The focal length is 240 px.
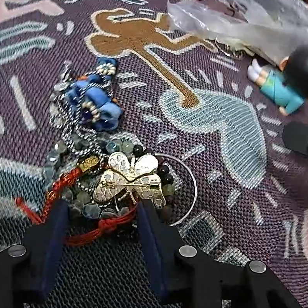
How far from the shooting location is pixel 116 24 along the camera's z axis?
262 millimetres

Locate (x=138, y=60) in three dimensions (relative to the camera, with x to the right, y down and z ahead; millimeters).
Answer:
(-14, -95, 230)

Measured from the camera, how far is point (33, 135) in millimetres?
148

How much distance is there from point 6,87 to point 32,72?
28 mm

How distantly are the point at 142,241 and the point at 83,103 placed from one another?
0.289 ft

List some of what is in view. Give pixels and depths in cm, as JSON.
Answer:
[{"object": "woven blanket", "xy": [234, 223], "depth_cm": 16.0}]

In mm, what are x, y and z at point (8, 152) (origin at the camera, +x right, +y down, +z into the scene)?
(-93, -1, 135)

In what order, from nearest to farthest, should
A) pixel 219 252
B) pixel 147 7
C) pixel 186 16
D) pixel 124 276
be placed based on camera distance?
pixel 124 276 < pixel 219 252 < pixel 186 16 < pixel 147 7

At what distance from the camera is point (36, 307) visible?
0.09 metres

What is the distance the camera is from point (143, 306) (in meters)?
0.11

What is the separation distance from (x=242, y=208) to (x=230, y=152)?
50 mm

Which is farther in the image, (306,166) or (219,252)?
(306,166)

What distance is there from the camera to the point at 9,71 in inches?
6.79

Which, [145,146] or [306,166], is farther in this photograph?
[306,166]

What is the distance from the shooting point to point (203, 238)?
0.15 metres

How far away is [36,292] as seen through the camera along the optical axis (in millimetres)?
57

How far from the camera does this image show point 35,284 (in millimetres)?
59

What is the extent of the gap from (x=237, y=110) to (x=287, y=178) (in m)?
0.08
